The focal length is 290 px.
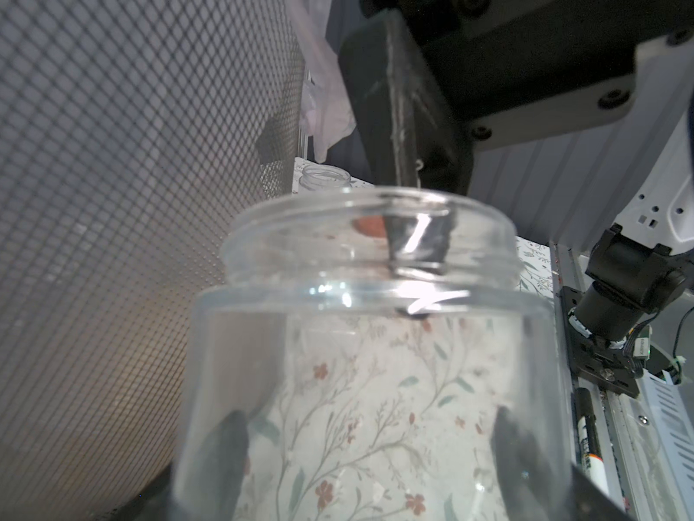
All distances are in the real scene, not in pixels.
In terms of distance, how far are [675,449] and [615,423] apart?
0.182 feet

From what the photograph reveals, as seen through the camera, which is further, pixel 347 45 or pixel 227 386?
pixel 347 45

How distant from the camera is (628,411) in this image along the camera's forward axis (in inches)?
11.92

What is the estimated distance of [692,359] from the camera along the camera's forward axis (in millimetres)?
382

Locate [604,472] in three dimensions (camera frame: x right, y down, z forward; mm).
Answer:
(233, 179, 247)

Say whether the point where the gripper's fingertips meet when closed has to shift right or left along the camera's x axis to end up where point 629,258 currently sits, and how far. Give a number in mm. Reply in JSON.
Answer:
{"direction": "right", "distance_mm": 311}

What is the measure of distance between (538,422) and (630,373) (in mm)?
424

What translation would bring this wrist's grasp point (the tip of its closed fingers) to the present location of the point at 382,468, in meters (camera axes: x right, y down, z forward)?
(-0.001, -0.017, -0.045)

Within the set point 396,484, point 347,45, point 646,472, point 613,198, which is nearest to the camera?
point 396,484

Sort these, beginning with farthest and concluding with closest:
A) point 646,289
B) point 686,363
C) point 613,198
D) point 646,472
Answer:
point 613,198 → point 686,363 → point 646,289 → point 646,472

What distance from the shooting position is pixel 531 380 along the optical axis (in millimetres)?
65

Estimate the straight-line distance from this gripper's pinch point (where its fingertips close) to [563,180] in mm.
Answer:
709

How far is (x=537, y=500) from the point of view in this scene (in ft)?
0.181

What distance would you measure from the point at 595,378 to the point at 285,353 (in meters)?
0.424

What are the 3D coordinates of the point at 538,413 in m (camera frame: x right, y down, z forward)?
(0.044, 0.033, 0.064)

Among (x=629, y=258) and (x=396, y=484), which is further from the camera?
(x=629, y=258)

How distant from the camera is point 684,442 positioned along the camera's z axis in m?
0.281

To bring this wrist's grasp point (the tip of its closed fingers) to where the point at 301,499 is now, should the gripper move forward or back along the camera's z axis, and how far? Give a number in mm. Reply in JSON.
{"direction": "back", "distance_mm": 44}

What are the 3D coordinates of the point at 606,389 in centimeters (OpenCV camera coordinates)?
(30.7, 14.2, 32.3)

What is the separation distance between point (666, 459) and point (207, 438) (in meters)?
0.426

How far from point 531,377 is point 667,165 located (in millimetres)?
365

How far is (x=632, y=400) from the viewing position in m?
0.315

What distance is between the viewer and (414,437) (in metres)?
0.051

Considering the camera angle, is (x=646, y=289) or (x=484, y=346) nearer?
(x=484, y=346)

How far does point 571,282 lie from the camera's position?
1.676 ft

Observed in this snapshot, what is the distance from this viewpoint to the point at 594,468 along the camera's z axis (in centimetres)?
24.8

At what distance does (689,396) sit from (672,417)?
0.196ft
